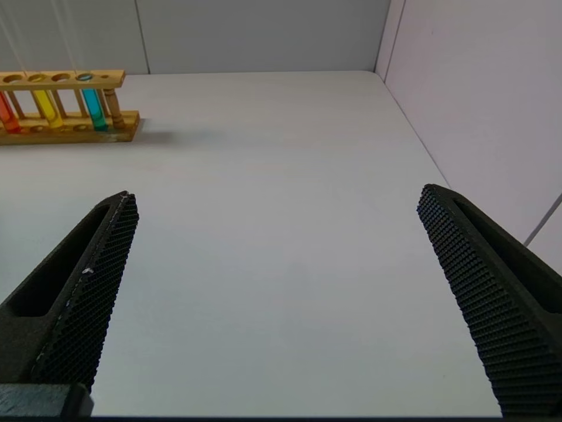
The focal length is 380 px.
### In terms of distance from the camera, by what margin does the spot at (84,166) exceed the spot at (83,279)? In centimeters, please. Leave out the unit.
38.1

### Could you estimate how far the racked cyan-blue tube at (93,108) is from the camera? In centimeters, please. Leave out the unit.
49.4

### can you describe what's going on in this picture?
a gripper's two black fingers are open over a mostly empty white surface. at the back left there's a rack holding tubes with red, yellow and blue in them. plain pale panels stand behind and to the right.

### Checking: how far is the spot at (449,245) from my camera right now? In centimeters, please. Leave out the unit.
11.5

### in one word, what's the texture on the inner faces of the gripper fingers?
ridged

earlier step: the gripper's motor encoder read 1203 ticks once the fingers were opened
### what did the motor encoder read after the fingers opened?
it read 1203 ticks.

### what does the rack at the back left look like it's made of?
light brown wood

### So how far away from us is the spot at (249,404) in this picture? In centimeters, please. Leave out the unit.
23.3

